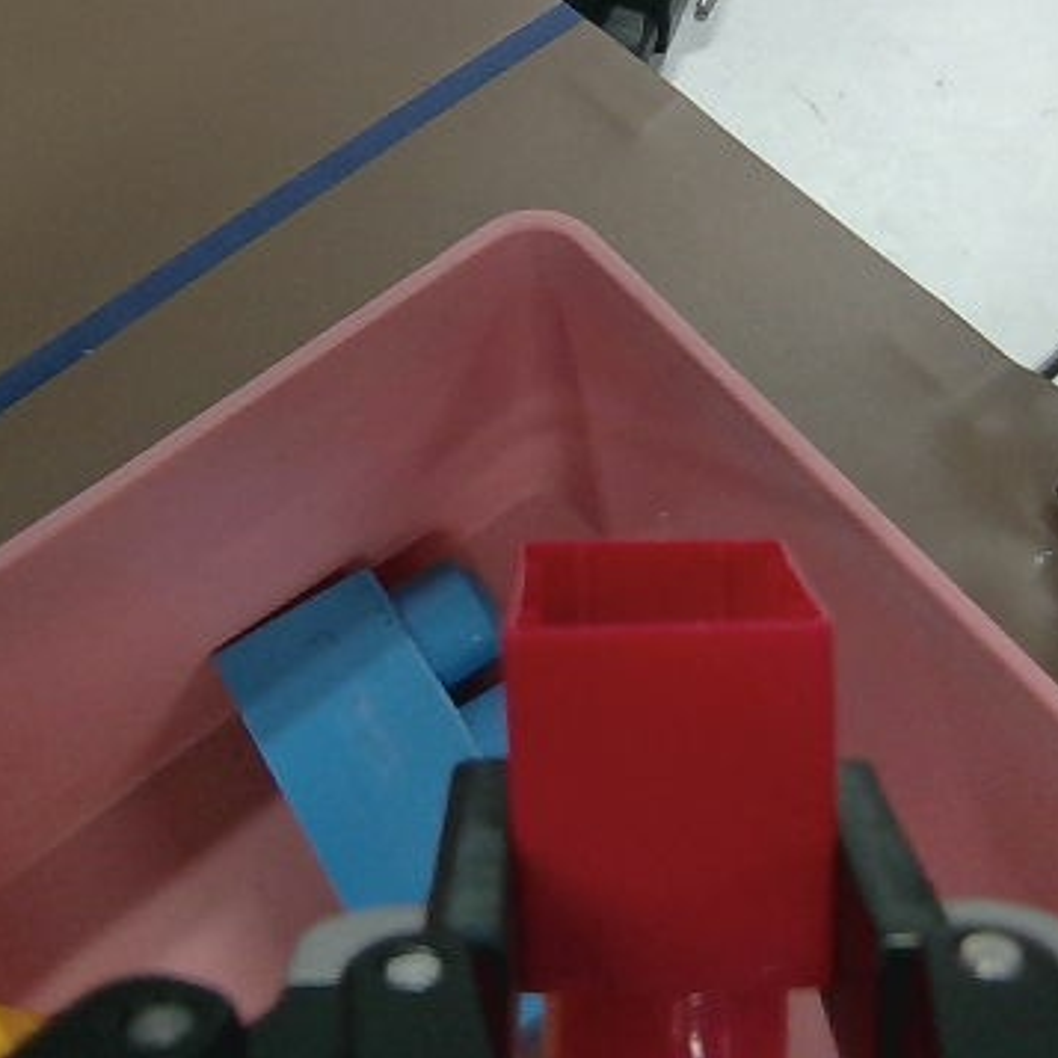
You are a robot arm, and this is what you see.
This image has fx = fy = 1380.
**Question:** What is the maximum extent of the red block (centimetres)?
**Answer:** Estimated 4.9cm.

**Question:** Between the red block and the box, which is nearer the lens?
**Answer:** That's the red block.

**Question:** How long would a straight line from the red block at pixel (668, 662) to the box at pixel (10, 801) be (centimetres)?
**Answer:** Close to 19.9cm.

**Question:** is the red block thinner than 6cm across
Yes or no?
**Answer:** Yes

